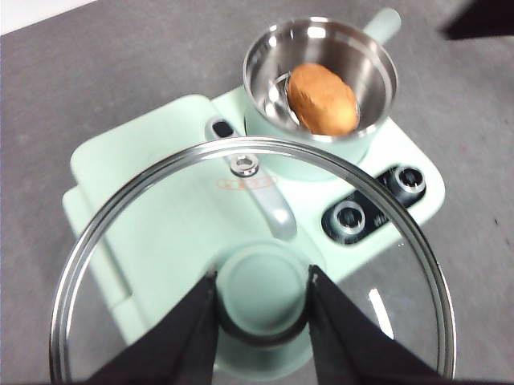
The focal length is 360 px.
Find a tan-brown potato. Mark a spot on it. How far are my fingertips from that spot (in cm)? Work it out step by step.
Where the fingertips would meet: at (265, 280), depth ≈ 12.3 cm
Tan-brown potato: at (322, 97), depth ≈ 36.4 cm
Ahead = object depth - fingertip depth = 36.4 - 12.3 = 24.1 cm
Right of the fingertips ≈ 5.8 cm
Down from the fingertips ≈ -12.5 cm
Total distance = √(ahead² + right² + down²) = √(24.1² + 5.8² + (-12.5)²) = 27.8 cm
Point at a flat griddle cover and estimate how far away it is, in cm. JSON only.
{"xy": [153, 233], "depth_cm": 34.1}
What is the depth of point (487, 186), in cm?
48.5
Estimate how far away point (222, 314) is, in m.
0.107
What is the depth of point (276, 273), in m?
0.110
